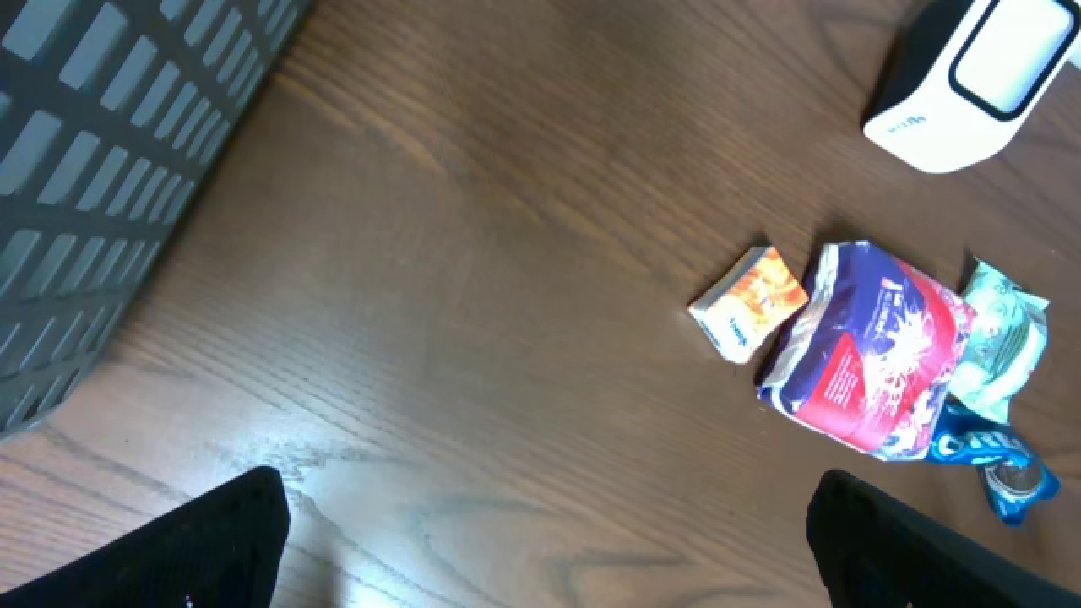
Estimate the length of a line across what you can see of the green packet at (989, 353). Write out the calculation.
Actual span ≈ 10.5 cm
Opposite edges: (966, 405), (1018, 288)
Span in the image = √((1018 - 966)² + (405 - 288)²) = 128 px
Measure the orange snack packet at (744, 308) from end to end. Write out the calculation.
Actual span ≈ 7.3 cm
Opposite edges: (711, 339), (787, 269)
Span in the image = √((787 - 711)² + (339 - 269)²) = 103 px
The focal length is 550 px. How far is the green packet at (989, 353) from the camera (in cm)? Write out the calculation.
Depth = focal length × actual span / span in the image = 550 × 10.5 / 128 = 45.1 cm
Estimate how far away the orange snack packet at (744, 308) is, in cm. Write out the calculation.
Depth = focal length × actual span / span in the image = 550 × 7.3 / 103 = 39.0 cm
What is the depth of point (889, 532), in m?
0.073
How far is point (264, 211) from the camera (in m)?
0.341
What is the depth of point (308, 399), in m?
0.350
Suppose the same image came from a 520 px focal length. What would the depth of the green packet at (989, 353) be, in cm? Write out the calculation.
Depth = focal length × actual span / span in the image = 520 × 10.5 / 128 = 42.7 cm
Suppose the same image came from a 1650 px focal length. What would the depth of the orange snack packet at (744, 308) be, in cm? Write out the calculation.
Depth = focal length × actual span / span in the image = 1650 × 7.3 / 103 = 116.9 cm
